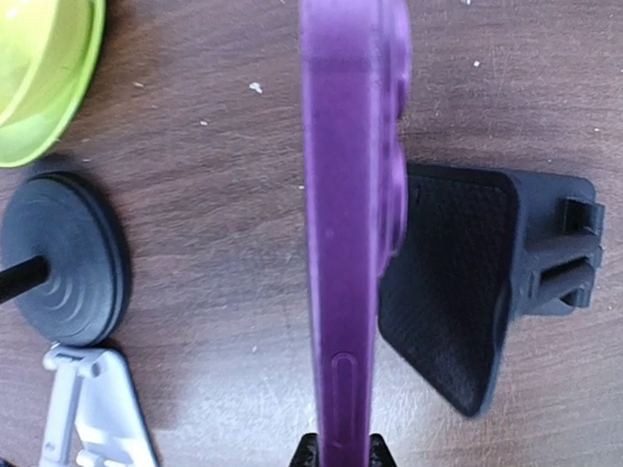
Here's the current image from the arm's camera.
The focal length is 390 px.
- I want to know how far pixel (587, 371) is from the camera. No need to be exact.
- 18 centimeters
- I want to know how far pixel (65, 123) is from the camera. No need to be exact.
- 18 centimeters
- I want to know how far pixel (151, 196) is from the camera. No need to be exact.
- 20 centimeters
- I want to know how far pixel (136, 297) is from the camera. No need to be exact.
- 21 centimeters
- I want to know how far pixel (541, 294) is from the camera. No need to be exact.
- 12 centimeters
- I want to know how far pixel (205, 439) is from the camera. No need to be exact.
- 23 centimeters
